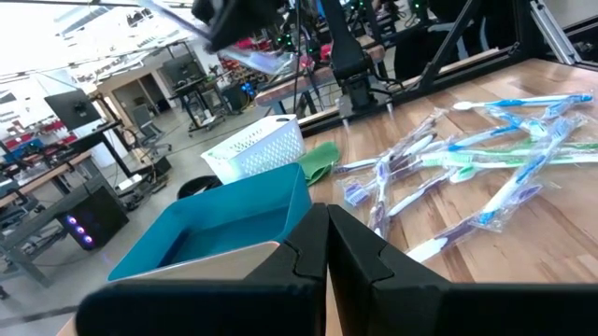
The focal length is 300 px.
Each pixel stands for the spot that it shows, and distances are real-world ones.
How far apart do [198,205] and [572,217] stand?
0.502m

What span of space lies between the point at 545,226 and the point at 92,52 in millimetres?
5837

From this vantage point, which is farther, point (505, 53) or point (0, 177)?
point (0, 177)

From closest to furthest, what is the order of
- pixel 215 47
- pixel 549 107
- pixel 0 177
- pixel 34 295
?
pixel 215 47 → pixel 549 107 → pixel 34 295 → pixel 0 177

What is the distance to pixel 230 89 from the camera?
508.5 cm

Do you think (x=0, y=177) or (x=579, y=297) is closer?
(x=579, y=297)

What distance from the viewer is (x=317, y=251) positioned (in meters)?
0.070

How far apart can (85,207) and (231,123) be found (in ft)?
8.202

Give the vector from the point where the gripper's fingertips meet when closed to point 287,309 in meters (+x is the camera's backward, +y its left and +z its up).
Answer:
(0.075, 0.012, 0.003)

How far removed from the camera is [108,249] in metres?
3.123

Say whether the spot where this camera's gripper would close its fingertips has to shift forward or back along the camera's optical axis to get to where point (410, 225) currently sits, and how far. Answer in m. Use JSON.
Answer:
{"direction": "forward", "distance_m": 0.242}

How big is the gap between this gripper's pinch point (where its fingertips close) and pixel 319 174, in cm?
45.0

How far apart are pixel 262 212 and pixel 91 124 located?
4.139 meters

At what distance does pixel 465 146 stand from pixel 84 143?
4.214 meters

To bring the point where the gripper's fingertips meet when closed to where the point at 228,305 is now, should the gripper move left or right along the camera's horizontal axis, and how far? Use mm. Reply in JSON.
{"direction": "left", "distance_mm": 18}

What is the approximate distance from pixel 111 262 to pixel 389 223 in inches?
126.79

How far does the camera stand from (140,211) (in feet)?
12.372

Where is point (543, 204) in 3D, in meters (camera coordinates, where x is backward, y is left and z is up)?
(-0.300, -0.243, -0.034)

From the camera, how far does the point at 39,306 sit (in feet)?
8.611

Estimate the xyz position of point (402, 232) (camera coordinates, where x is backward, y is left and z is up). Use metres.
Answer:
(-0.347, -0.116, -0.071)

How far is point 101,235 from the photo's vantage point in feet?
10.900

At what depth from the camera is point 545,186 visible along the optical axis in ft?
1.040

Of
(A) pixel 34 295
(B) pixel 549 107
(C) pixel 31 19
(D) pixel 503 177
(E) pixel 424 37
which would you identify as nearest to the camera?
(D) pixel 503 177

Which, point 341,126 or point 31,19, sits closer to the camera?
point 341,126

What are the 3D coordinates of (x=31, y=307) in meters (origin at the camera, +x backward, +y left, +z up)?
(-2.659, 2.395, -1.213)

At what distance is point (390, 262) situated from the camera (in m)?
0.065

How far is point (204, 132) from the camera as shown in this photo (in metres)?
5.369
